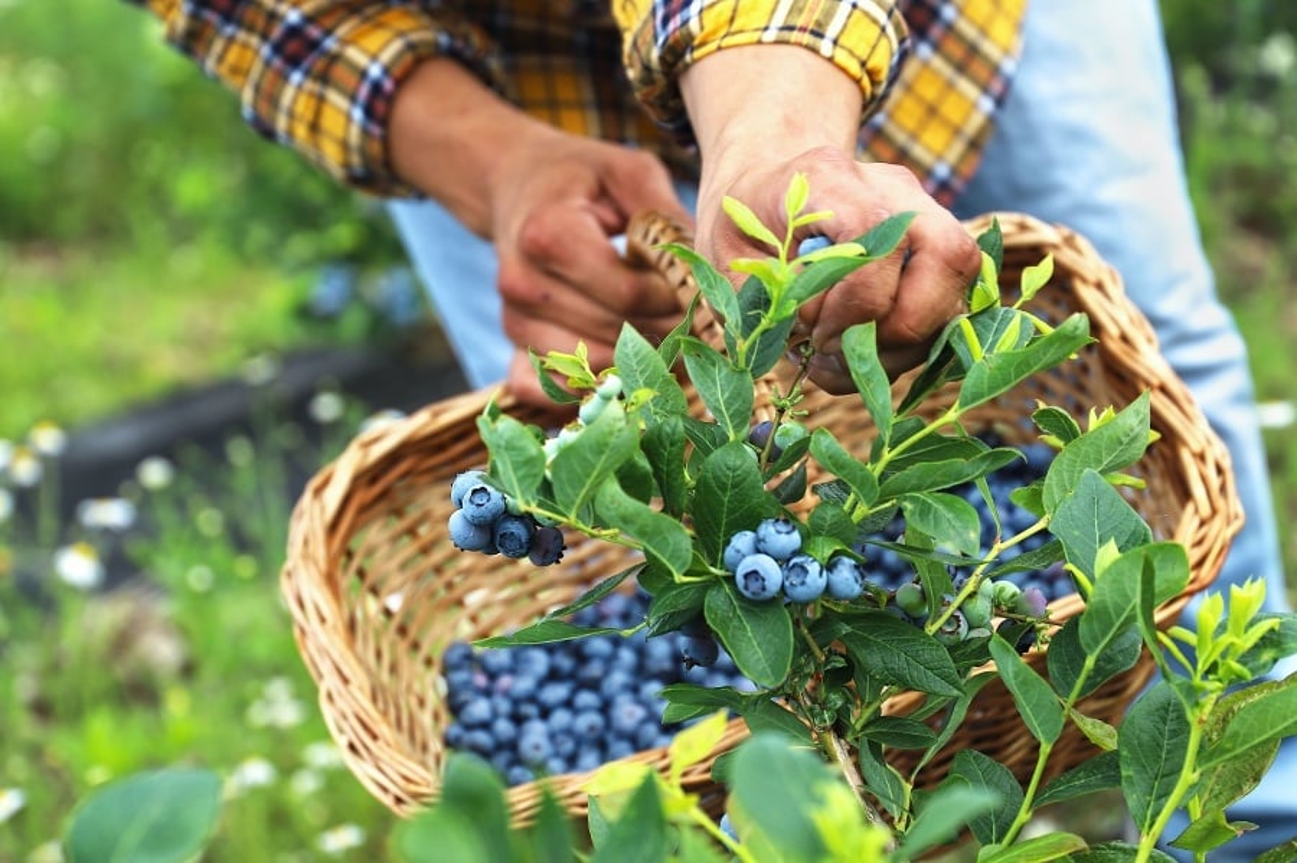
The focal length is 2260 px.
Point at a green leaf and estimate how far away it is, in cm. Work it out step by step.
Location: (1152, 752)
Edge pixels: (1142, 833), (1162, 680)
Apparent size = √((1162 - 1142)² + (833 - 680)²) = 154 px
Real size ≈ 4.6 cm
Depth = focal length · real size / apparent size = 2260 · 4.6 / 154 = 67.5 cm
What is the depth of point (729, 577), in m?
0.69
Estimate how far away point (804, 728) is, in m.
0.71
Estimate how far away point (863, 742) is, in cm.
71.8
